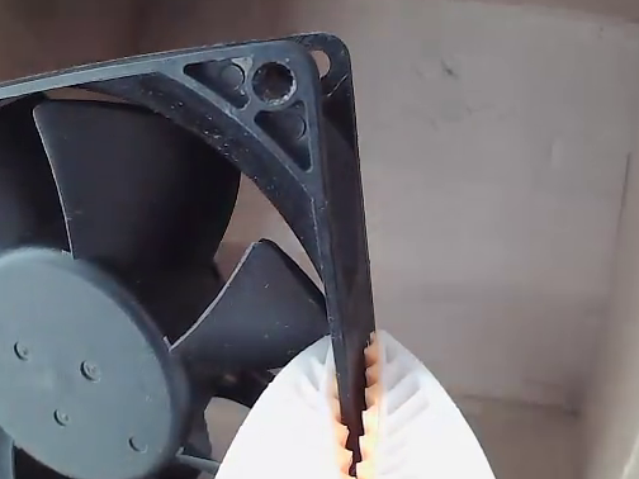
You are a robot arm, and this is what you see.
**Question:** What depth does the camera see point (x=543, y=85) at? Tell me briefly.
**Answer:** Maybe 19.7 cm.

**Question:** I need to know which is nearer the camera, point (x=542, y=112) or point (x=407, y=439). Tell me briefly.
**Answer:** Point (x=407, y=439) is in front.

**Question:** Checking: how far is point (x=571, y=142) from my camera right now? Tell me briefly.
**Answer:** About 19.8 cm from the camera.

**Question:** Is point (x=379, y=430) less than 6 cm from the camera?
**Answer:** nope

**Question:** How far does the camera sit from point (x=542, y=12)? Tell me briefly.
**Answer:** Looks like 19.1 cm.

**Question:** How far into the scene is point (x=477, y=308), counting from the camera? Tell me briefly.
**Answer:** It's roughly 22.0 cm from the lens.

